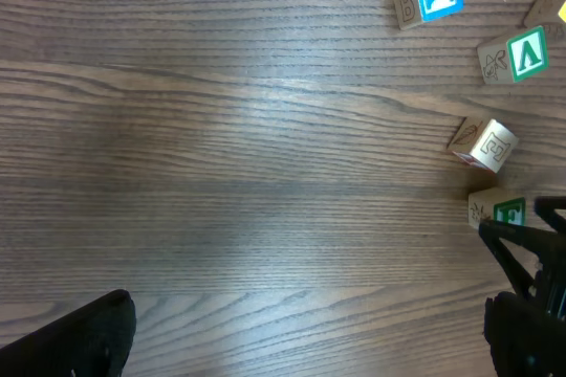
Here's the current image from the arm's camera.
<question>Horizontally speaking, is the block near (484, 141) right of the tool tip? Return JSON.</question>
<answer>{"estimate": true}</answer>
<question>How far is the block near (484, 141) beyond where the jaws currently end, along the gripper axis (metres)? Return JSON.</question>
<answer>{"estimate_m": 0.165}</answer>
